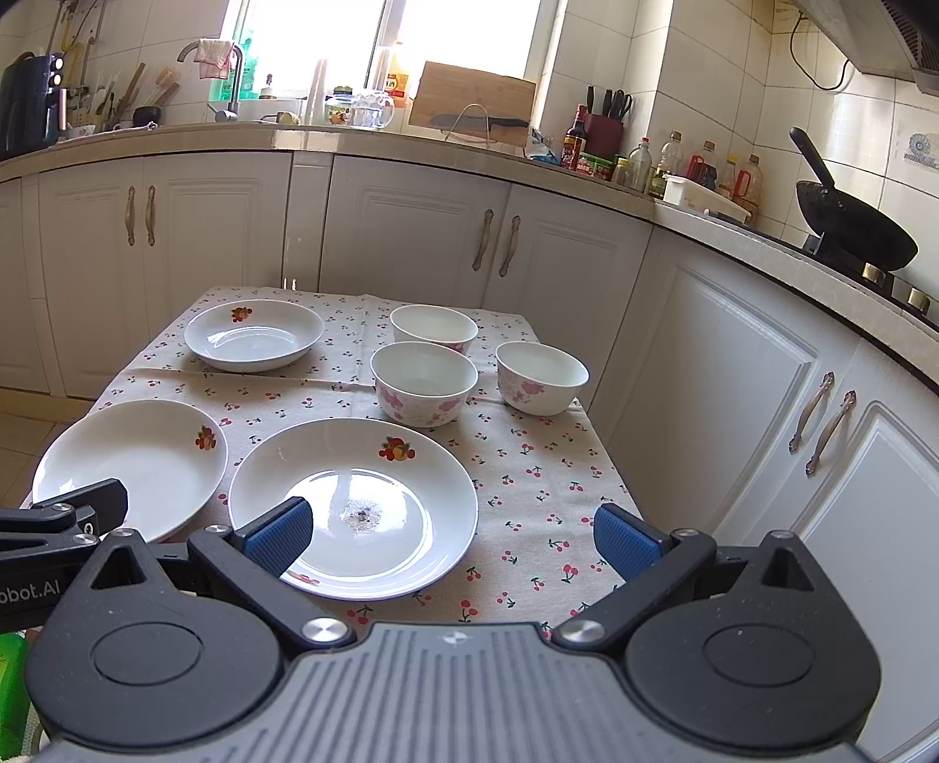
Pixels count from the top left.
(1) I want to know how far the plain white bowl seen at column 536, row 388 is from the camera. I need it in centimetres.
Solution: 45.7
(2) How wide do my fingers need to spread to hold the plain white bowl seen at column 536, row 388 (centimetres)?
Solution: 9.2
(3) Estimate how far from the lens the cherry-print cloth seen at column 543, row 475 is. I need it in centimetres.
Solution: 41.1
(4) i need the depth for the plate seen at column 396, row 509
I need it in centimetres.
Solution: 33.4
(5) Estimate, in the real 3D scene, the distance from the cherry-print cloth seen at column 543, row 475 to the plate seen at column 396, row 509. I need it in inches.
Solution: 6.0
